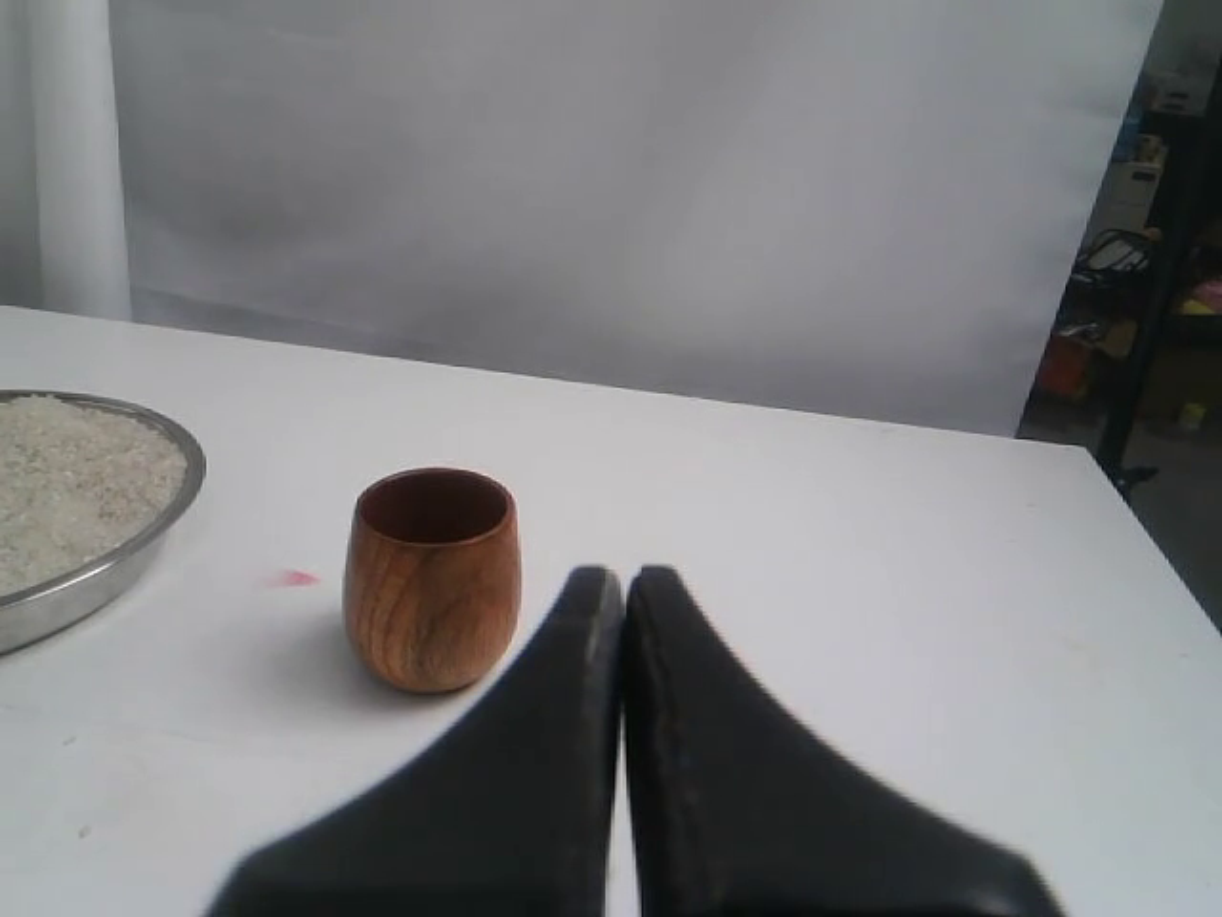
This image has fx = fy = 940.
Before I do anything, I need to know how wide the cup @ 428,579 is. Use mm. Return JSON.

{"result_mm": 71}

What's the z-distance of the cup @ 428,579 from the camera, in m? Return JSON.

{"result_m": 0.362}

